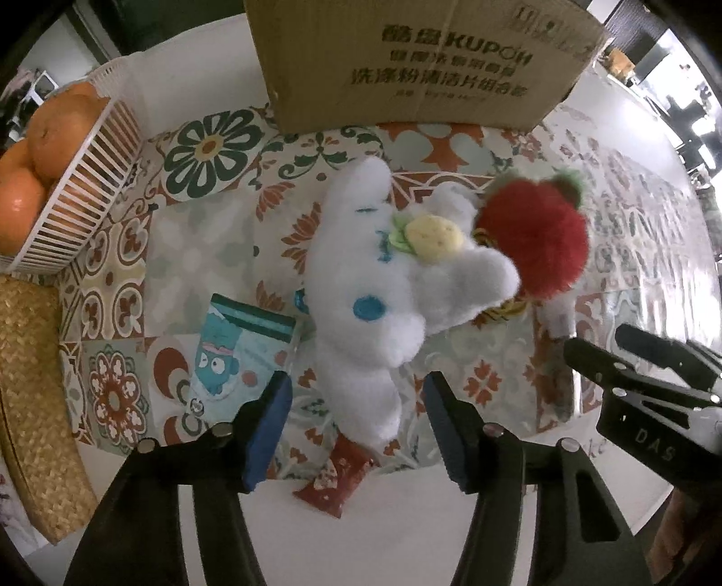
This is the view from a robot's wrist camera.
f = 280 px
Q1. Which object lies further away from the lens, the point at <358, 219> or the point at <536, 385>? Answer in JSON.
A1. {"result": "point at <536, 385>"}

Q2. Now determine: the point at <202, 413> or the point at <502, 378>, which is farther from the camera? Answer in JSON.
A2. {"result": "point at <502, 378>"}

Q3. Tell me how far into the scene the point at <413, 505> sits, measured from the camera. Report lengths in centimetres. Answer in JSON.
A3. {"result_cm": 15.2}

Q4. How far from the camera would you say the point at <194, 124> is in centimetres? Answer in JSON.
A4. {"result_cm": 18.0}

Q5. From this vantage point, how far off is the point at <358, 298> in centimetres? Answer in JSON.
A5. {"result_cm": 10.6}

